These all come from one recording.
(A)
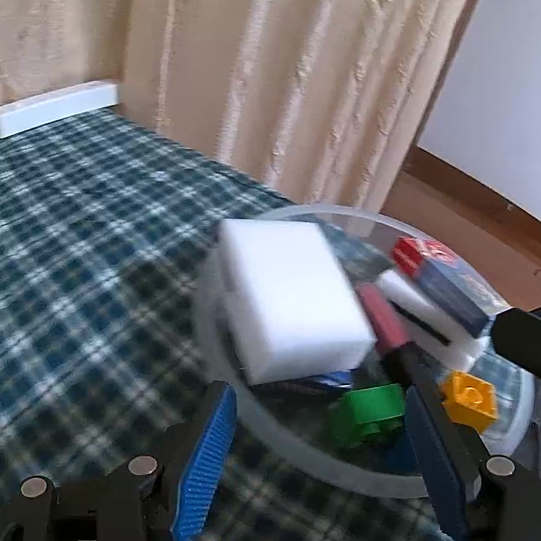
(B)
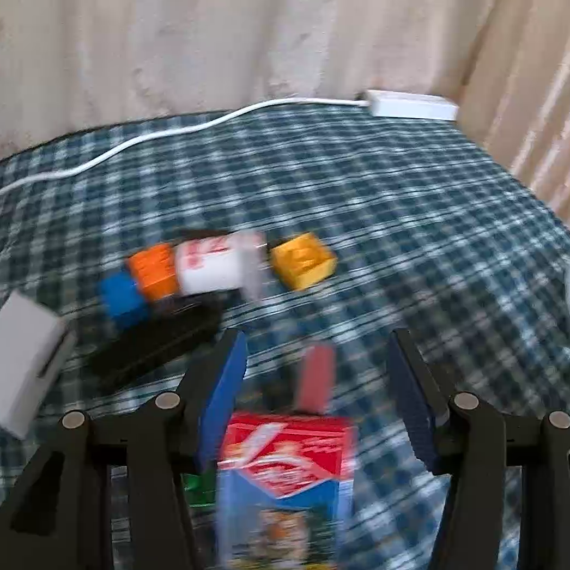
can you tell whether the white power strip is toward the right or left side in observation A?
left

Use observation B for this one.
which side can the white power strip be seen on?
right

